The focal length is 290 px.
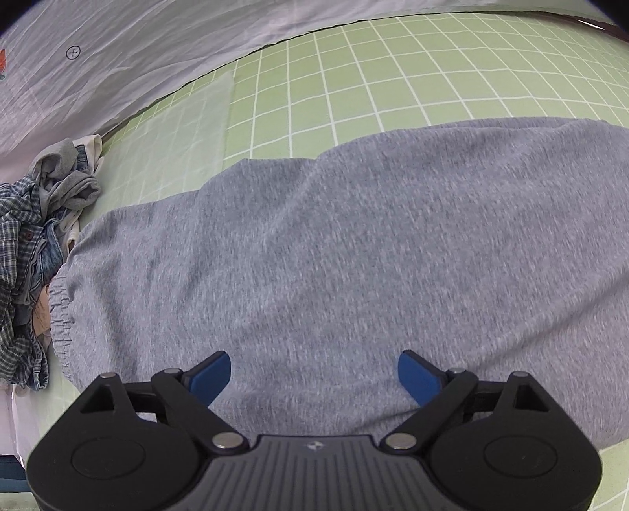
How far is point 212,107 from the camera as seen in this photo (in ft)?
0.958

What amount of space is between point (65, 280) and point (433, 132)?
1.136ft

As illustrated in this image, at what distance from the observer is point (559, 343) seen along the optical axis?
0.402ft

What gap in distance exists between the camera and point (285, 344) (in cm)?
16.5

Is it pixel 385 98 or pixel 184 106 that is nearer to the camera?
pixel 385 98

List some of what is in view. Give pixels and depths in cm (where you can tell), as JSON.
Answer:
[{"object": "green checked sheet", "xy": [393, 79], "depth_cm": 21.6}, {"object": "pale printed sheet", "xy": [117, 59]}, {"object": "grey knit garment", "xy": [334, 251], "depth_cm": 17.2}]

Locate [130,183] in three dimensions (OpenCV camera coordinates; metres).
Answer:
(-0.235, -0.132, 0.308)

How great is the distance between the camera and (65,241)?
301 millimetres

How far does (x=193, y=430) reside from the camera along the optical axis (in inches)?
2.49

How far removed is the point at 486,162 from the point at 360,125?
0.105 meters

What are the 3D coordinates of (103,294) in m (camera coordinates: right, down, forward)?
(-0.180, 0.007, 0.206)

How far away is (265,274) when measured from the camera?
180mm

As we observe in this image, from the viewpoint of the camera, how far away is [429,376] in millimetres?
106

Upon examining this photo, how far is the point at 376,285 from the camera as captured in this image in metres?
0.161

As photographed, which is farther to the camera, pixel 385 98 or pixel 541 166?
pixel 385 98

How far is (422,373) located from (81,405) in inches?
4.97

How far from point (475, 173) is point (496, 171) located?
0.016 meters
